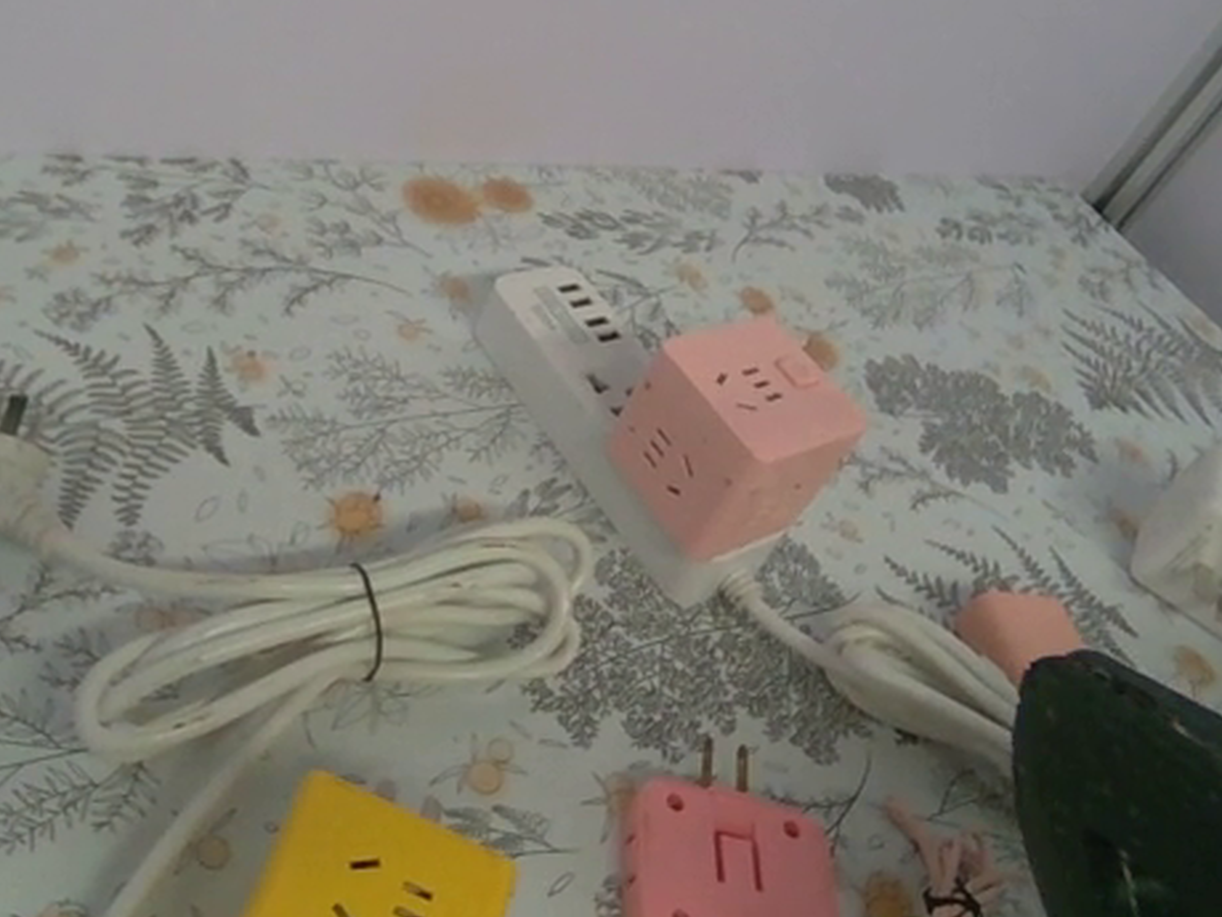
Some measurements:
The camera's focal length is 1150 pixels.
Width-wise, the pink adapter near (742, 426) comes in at 0.078 m.
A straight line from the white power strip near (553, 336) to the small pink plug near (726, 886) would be 0.221 m long.
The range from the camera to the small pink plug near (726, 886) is 0.346 m.
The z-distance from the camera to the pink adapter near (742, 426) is 0.389 m.
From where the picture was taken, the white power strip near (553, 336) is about 0.491 m away.
